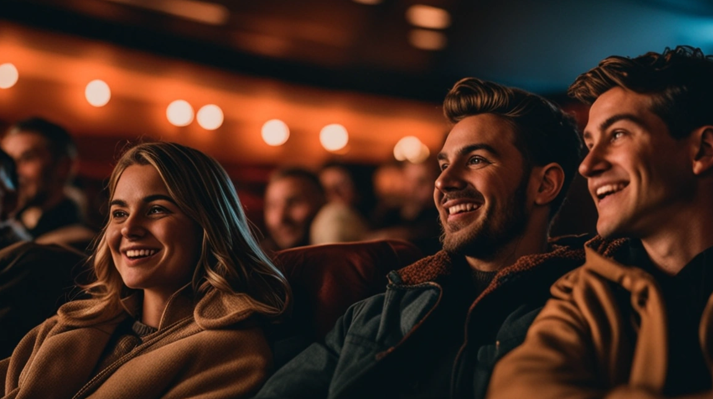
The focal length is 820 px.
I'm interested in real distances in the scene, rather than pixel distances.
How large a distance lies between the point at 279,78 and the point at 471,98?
566 centimetres

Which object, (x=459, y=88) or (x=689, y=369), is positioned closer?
(x=689, y=369)

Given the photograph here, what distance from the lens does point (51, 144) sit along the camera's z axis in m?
3.22

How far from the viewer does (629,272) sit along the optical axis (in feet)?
3.95

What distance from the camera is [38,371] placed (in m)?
1.66

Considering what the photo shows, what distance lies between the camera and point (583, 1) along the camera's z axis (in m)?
5.53

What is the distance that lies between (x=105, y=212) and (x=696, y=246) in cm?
142

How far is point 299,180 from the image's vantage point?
3.72m

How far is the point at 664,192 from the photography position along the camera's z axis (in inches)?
49.7

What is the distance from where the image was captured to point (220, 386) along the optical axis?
1574 mm

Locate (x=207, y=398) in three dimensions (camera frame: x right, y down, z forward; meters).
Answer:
(-0.28, 0.37, 1.54)

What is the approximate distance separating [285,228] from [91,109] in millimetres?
3460

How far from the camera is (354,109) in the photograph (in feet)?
25.0

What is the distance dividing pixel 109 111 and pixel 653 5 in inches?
164

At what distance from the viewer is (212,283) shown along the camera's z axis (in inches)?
66.7

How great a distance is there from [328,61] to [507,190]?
5.78m

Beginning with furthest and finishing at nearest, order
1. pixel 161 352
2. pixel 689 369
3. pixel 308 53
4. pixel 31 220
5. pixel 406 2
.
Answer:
1. pixel 308 53
2. pixel 406 2
3. pixel 31 220
4. pixel 161 352
5. pixel 689 369

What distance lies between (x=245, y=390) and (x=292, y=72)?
5.87 m

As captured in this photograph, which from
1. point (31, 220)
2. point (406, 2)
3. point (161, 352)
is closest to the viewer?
point (161, 352)

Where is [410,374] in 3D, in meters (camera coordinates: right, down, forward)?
(0.10, 0.31, 1.47)

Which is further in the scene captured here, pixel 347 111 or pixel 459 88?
pixel 347 111

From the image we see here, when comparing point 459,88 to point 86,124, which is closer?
point 459,88

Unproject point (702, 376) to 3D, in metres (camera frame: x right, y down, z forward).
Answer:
(0.48, 0.25, 1.14)
